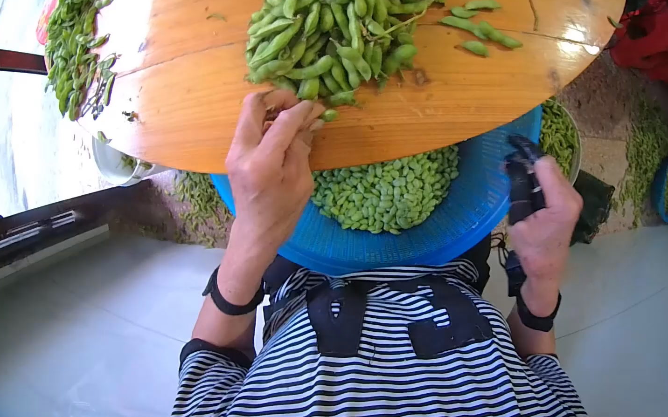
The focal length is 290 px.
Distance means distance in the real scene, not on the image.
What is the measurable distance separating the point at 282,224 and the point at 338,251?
0.145 metres

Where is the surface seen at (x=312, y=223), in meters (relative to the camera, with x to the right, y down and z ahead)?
(-0.029, 0.021, 0.385)

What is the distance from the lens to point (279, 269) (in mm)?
431

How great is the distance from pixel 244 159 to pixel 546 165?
0.816 feet

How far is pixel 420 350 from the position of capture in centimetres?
22.6

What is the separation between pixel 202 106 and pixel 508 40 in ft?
1.037

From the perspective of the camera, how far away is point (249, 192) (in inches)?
8.09

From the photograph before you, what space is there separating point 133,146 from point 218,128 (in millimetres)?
131

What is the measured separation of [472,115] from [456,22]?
92mm

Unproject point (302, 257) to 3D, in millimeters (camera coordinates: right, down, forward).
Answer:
(-38, 59, 338)

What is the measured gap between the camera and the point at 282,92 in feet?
0.705

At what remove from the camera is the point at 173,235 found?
3.674 feet

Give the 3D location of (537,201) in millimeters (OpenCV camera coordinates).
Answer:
(179, 0, 207)

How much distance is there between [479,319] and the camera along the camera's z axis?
236mm

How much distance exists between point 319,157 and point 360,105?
0.061 m

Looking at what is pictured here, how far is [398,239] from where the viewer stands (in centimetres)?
37.9

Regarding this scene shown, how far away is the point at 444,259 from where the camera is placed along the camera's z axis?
12.66 inches

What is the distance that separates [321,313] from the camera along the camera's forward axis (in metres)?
0.255
